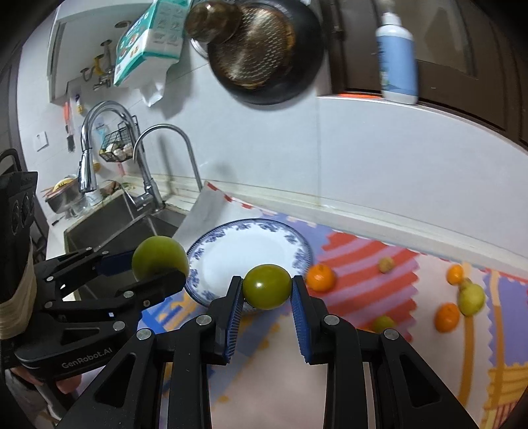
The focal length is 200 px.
Relative to the small lime near [266, 285], does the small orange near [319, 276] belong to the foreground or the background of the shot?
Answer: The background.
If the image were cropped to keep only x >= width / 2, would the large yellow-green fruit near [160, 253] be cut out?
Answer: Yes.
Suppose we store range-from-camera for the large yellow-green fruit near [160, 253] and the small orange near [319, 276]. Which gets the minimum of the two ranges, the small orange near [319, 276] or the large yellow-green fruit near [160, 253]?
Answer: The large yellow-green fruit.
In a horizontally flipped copy of this photo, is the large yellow-green fruit near [160, 253] to the right or left of the small lime near [266, 285]?
Answer: Right.
